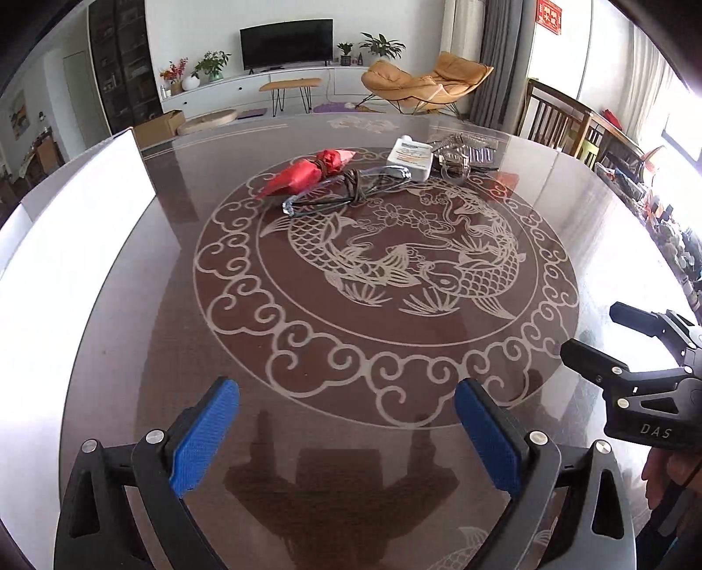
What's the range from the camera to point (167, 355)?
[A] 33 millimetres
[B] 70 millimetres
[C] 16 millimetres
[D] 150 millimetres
[D] 150 millimetres

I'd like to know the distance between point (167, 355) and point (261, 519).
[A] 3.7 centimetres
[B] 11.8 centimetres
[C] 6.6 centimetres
[B] 11.8 centimetres

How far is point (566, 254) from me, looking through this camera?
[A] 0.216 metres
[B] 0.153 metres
[A] 0.216 metres

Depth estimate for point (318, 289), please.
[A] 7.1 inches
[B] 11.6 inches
[A] 7.1 inches

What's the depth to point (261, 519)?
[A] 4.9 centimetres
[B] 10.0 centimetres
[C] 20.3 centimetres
[B] 10.0 centimetres

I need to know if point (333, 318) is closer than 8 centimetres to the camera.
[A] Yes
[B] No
[B] No

